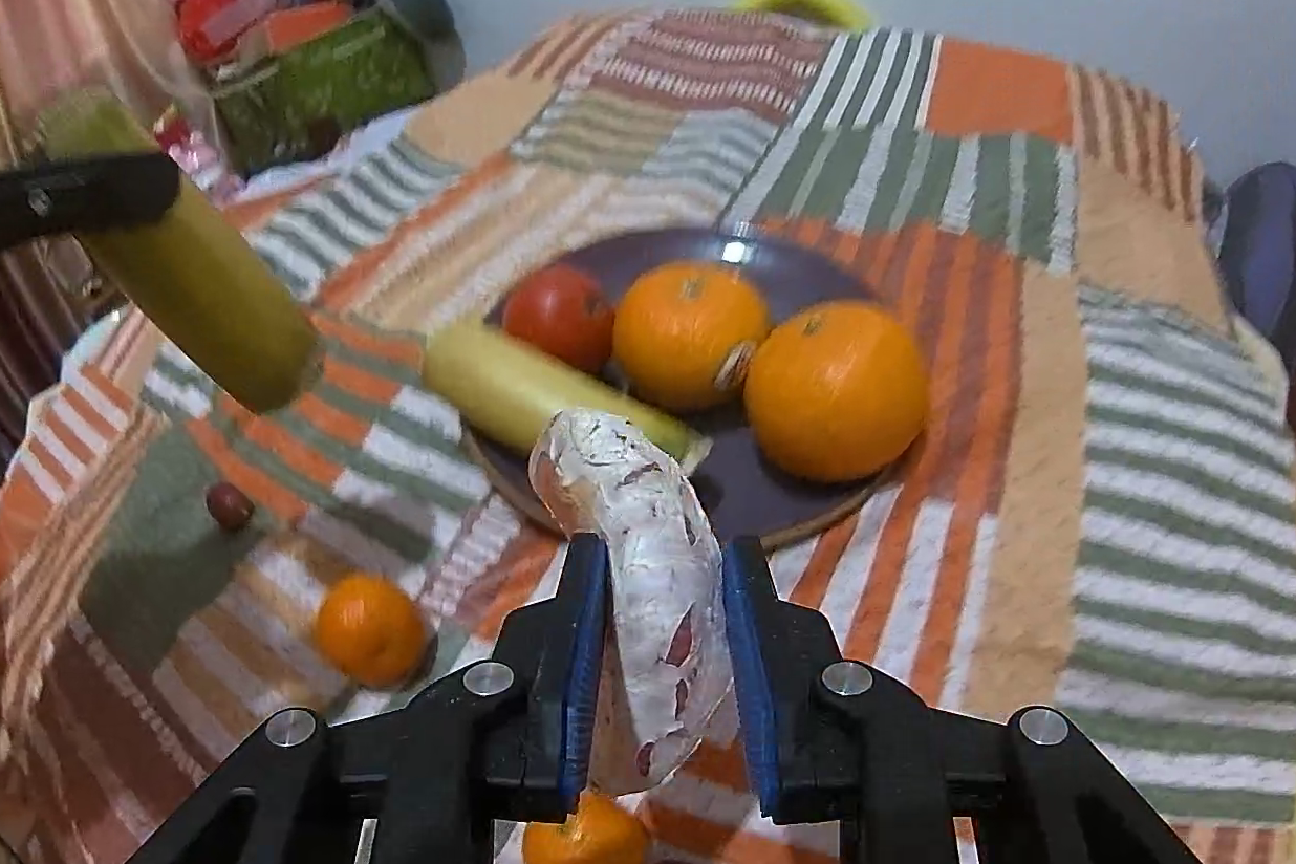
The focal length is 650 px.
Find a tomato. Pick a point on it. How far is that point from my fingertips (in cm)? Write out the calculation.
Where the fingertips would meet: pixel (662, 578), depth ≈ 12.9 cm
Tomato: pixel (558, 316), depth ≈ 25.3 cm
Ahead = object depth - fingertip depth = 25.3 - 12.9 = 12.4 cm
Right of the fingertips ≈ -4.0 cm
Down from the fingertips ≈ -6.9 cm
Distance = sqrt(ahead^2 + right^2 + down^2) = sqrt(12.4^2 + (-4.0)^2 + (-6.9)^2) = 14.7 cm
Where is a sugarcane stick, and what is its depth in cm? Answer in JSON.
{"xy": [185, 260], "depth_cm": 13.0}
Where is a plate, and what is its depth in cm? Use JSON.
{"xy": [787, 505], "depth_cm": 22.4}
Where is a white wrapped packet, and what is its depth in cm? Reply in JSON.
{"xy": [665, 597], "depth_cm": 10.6}
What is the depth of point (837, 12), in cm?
108.9
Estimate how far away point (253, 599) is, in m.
0.217
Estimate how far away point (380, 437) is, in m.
0.277
